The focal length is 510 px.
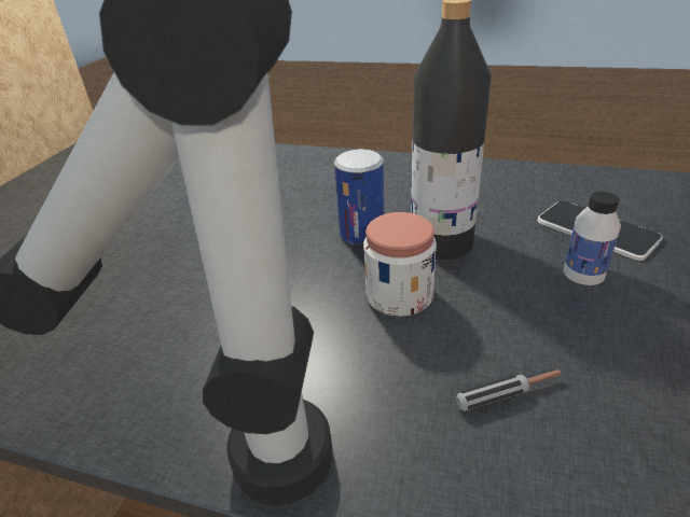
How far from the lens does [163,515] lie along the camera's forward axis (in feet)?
4.571

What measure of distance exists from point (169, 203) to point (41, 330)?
0.462m

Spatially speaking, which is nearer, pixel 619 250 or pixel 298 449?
pixel 298 449

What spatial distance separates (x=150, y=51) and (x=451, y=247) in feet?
1.690

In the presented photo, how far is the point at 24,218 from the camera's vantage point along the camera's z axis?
851 millimetres

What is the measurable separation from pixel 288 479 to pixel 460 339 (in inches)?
9.90

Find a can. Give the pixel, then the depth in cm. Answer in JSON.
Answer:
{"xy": [358, 192], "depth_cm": 67.0}

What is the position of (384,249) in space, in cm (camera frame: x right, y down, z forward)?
(4.3, -1.0, 54.7)

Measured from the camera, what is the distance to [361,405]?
0.500 meters

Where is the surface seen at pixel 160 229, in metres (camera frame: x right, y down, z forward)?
(-0.290, -0.045, 0.794)

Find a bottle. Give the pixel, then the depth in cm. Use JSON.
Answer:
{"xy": [450, 131], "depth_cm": 57.9}

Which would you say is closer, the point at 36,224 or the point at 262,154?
the point at 262,154

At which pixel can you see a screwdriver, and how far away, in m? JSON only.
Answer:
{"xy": [498, 390], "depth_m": 0.484}

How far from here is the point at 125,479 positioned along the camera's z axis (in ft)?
1.479

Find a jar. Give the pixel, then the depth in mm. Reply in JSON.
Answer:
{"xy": [400, 263], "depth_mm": 549}

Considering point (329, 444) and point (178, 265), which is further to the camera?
point (178, 265)

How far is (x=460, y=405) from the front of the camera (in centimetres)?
48.1

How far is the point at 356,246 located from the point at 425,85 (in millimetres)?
249

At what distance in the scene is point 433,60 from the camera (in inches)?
21.89

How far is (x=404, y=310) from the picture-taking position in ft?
1.928

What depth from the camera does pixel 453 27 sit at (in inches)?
21.27
